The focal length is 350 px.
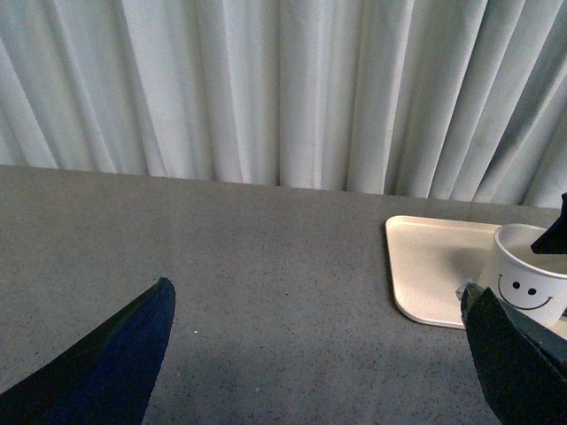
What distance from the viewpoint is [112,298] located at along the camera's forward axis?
424mm

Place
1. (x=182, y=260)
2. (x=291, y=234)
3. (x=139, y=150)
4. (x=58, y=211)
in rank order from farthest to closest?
(x=139, y=150), (x=58, y=211), (x=291, y=234), (x=182, y=260)

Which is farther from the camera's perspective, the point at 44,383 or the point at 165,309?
the point at 165,309

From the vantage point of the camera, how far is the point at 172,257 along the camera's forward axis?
49.6cm

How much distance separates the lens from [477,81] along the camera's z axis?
1.672ft

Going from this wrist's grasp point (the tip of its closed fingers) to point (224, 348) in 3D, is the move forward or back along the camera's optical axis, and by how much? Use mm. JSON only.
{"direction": "forward", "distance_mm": 263}

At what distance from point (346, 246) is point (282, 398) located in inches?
10.05

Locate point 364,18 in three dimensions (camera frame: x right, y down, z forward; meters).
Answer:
(0.121, -0.296, 0.520)

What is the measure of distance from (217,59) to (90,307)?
0.407m

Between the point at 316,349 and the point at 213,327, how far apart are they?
11.5 centimetres

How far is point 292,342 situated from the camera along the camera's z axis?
37.2 centimetres

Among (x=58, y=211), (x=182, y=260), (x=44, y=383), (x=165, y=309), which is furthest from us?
(x=58, y=211)

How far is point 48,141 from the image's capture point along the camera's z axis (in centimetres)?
71.5

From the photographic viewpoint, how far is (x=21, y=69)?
0.628 metres

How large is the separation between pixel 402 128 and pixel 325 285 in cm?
33.8

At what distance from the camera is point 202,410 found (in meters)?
0.308

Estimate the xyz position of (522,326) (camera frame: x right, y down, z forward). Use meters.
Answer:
(0.054, 0.024, 0.079)

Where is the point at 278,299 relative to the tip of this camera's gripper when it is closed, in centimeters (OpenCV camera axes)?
(-1.4, 7.7, 32.4)

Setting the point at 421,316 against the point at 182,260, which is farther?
the point at 182,260

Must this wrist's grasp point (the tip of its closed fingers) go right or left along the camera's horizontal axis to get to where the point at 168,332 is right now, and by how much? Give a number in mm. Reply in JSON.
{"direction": "left", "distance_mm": 40}

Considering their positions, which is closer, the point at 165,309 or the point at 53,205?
the point at 165,309

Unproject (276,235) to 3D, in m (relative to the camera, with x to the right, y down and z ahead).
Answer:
(-0.010, 0.028, 0.546)

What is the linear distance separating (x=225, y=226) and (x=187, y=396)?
289 millimetres

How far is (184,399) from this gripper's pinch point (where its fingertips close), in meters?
0.276

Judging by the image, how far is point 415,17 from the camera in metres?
0.503

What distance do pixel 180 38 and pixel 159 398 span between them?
534mm

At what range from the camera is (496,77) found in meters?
0.509
